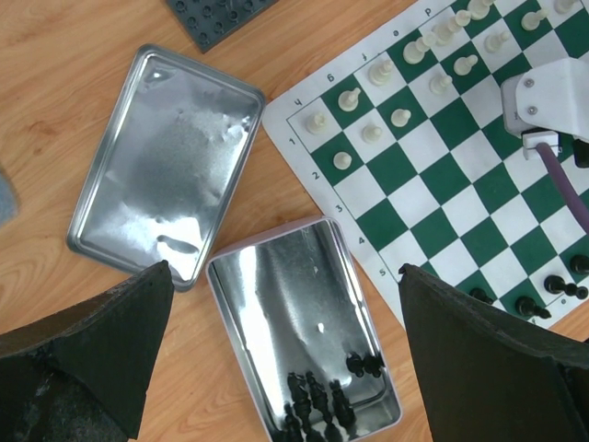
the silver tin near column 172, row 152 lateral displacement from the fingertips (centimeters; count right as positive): -10
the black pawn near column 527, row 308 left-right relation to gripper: right
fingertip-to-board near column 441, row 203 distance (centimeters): 27
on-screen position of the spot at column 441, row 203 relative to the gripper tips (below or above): above
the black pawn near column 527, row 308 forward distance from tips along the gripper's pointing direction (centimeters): 10
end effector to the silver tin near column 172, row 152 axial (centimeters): 19
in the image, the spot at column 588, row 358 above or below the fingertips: below
